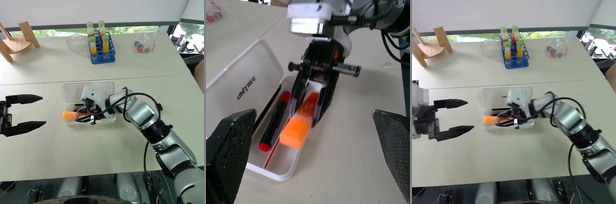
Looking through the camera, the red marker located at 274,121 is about 273 millimetres away.
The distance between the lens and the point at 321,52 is 209 millimetres.
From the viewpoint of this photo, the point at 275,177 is 222 millimetres away.
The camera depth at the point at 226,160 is 62 millimetres.
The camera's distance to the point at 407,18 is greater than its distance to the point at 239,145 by 188 millimetres.
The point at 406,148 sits 72 millimetres from the camera.
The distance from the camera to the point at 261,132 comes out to 273 millimetres.
